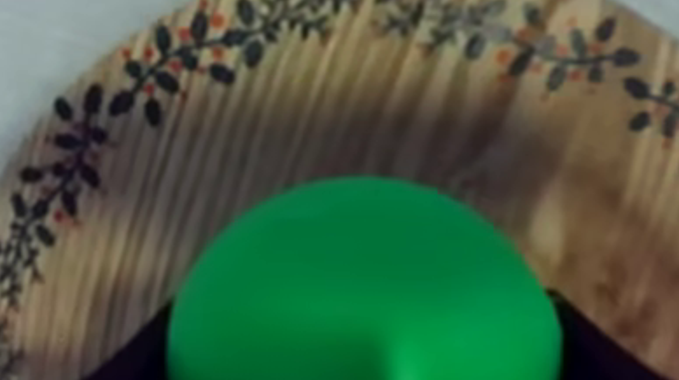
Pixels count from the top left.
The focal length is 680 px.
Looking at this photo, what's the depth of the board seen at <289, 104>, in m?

0.205m.

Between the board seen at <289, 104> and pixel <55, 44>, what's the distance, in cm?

8.7cm.

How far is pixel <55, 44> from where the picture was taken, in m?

0.215m.

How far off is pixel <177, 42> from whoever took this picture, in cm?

20.1cm.

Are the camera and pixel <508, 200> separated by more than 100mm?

Yes.

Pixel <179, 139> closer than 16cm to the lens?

No.

